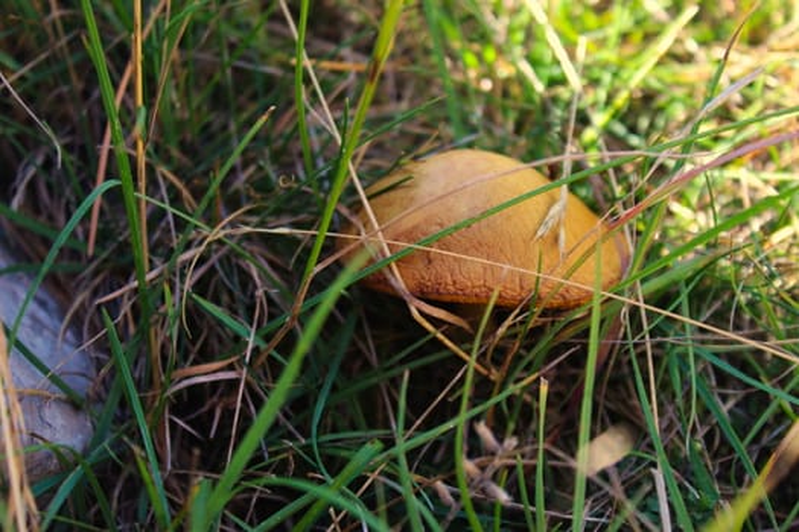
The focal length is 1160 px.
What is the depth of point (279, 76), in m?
0.44
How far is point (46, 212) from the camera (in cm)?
39.8
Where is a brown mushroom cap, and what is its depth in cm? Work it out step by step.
Pixel: (487, 237)
Edges: (362, 210), (621, 268)
Apparent size = √((621 − 362)² + (268 − 210)²) = 265 px
Actual size ≈ 7.6 cm
Distance = focal length × actual size / apparent size = 1160 × 7.6 / 265 = 33.3 cm
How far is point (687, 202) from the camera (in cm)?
41.1
